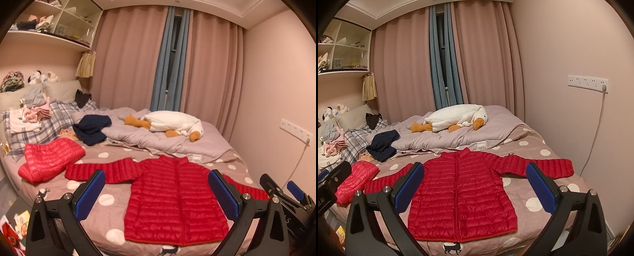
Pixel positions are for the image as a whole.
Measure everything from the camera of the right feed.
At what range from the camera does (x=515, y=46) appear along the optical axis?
4.327ft

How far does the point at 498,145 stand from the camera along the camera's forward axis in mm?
808

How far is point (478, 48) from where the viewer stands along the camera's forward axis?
134.7 centimetres

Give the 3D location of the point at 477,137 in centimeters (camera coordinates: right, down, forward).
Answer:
(1.0, 5.8, 87.2)

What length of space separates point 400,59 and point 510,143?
1789 millimetres

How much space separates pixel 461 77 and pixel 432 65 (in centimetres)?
45.0

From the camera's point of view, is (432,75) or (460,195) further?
(432,75)

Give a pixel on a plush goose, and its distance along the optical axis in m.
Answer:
[456,118], 1.020 m

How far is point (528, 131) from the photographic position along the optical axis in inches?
33.24

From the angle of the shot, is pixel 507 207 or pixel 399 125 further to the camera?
pixel 399 125

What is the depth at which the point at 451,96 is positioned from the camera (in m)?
1.529

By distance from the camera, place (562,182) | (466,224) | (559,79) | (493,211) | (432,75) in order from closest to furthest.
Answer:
(466,224) → (493,211) → (562,182) → (559,79) → (432,75)

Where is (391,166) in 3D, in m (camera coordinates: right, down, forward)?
(-0.591, 0.261, 0.679)

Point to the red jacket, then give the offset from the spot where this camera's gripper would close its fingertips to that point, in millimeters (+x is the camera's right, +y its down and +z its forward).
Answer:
(462, 194), offset (-57, 228, 311)

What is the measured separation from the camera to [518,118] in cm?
114.6

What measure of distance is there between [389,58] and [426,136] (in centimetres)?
147.9

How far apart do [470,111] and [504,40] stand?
113.8 cm

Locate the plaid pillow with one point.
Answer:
[355,137]

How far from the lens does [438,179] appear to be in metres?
0.536

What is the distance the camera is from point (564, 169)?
17.50 inches

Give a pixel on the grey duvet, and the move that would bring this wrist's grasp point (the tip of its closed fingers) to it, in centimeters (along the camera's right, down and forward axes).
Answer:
(444, 135), offset (-23.6, 1.3, 76.2)

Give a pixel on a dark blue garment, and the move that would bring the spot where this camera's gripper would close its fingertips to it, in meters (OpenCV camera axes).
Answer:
(383, 144), offset (-0.787, 0.095, 0.684)

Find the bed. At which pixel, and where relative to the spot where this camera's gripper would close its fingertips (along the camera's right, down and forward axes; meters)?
(538,157), offset (0.353, 0.123, 0.483)
